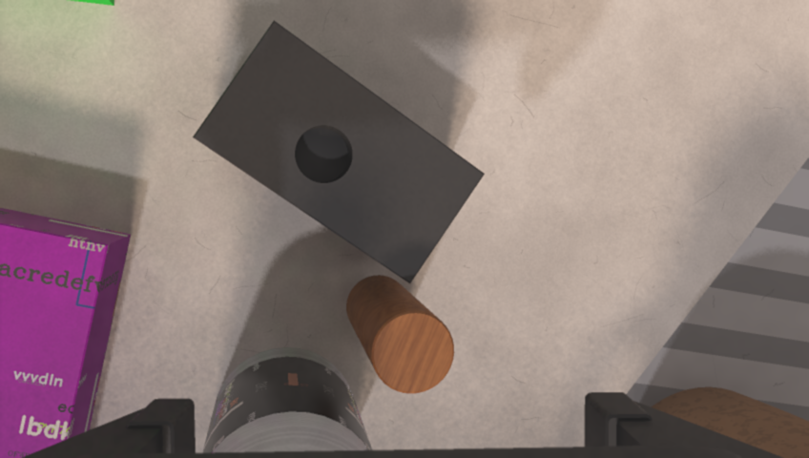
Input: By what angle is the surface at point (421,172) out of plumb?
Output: around 90°
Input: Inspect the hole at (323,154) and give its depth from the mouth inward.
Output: around 1.5 cm
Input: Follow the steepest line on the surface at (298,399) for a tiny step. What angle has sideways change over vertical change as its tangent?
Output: around 0°
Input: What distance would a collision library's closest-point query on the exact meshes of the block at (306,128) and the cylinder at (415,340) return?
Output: around 0.6 cm
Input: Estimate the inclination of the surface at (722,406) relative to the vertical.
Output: around 3°
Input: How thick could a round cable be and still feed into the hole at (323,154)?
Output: around 1.8 cm
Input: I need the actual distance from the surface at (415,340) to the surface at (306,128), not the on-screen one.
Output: around 7.3 cm
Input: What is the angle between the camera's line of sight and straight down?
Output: around 11°
